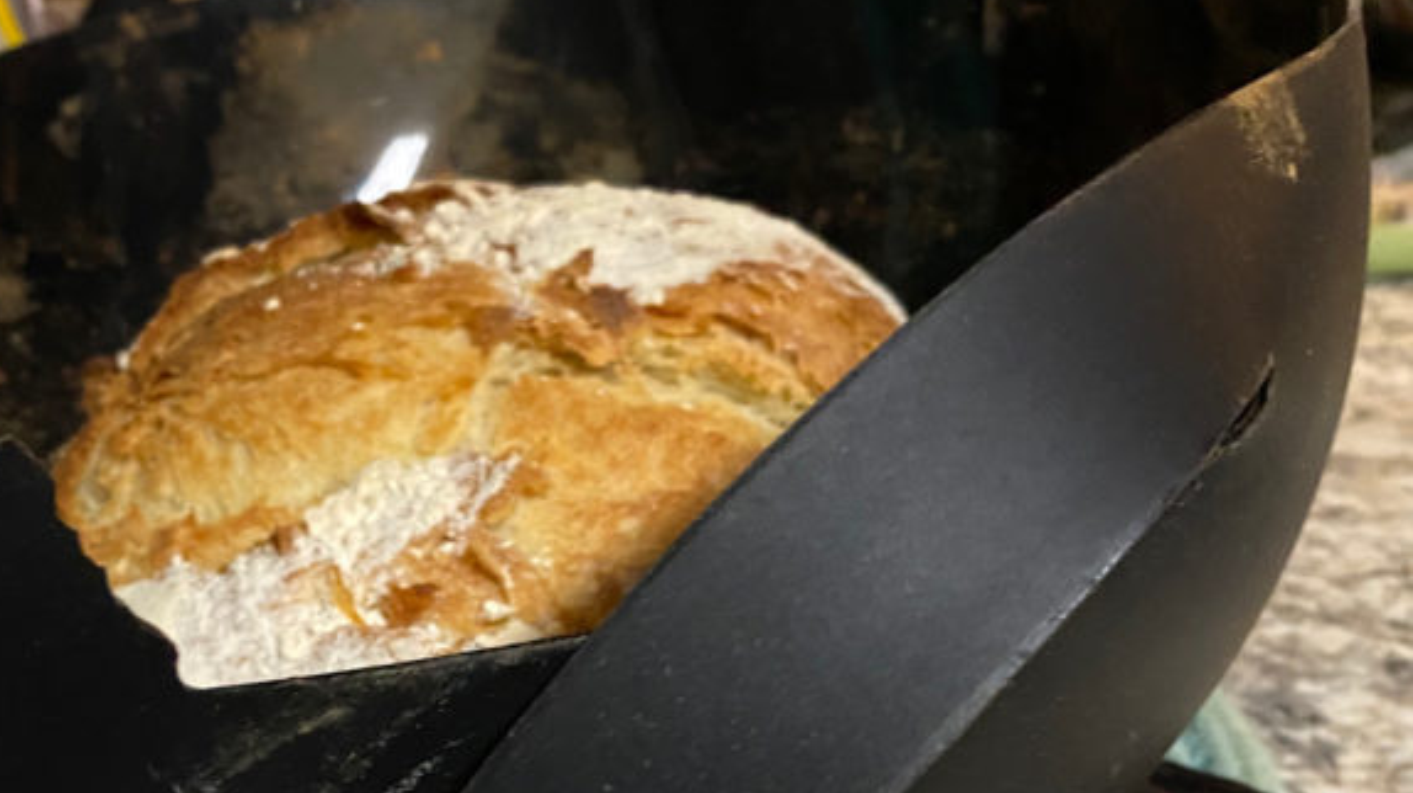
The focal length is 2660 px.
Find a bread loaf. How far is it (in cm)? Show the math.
Location: (449, 417)
Endpoints: (80, 535), (870, 284)
Span in the image = √((870 - 80)² + (535 - 284)²) = 829 px
Actual span ≈ 16.8 cm
Depth = focal length · actual span / span in the image = 2660 · 16.8 / 829 = 53.9 cm
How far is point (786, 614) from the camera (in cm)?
40.8
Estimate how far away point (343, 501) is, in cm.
52.6
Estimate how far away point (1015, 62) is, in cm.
61.7
